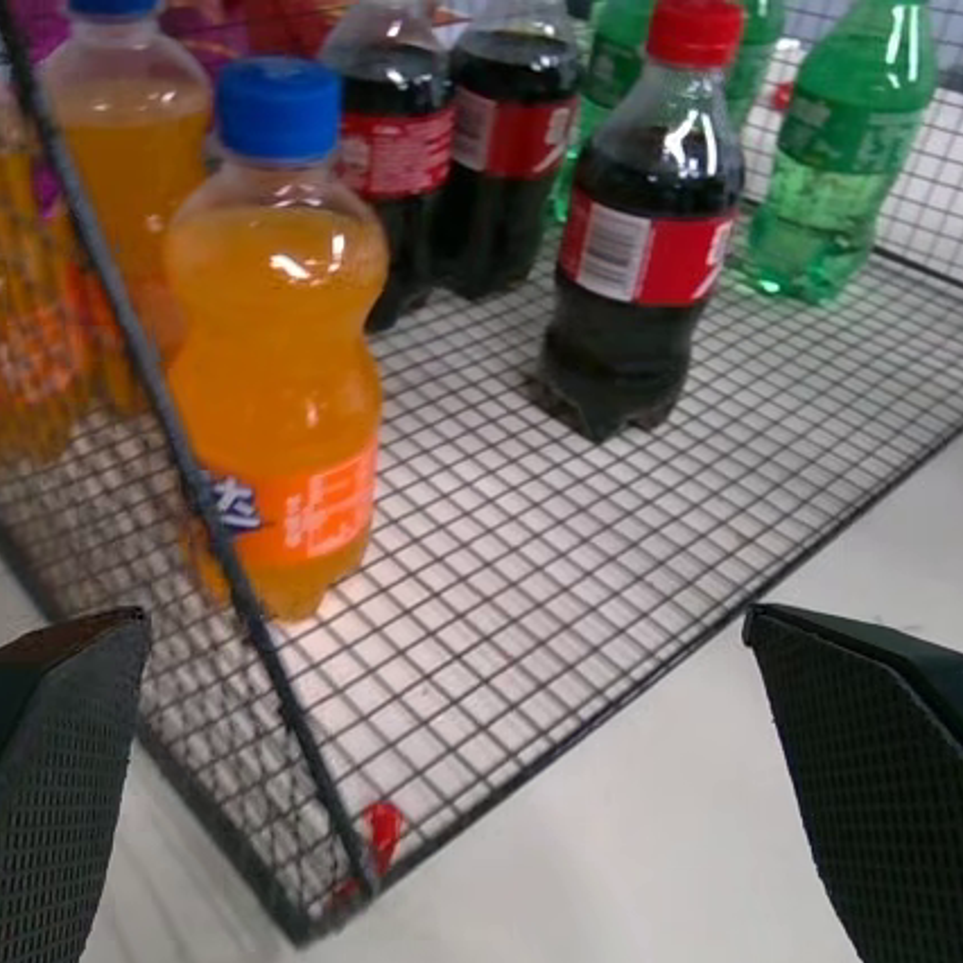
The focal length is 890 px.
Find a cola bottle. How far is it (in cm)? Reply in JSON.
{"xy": [663, 168], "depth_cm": 28.7}
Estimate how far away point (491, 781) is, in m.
0.247
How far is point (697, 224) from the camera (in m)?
0.293
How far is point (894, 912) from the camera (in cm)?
7.7
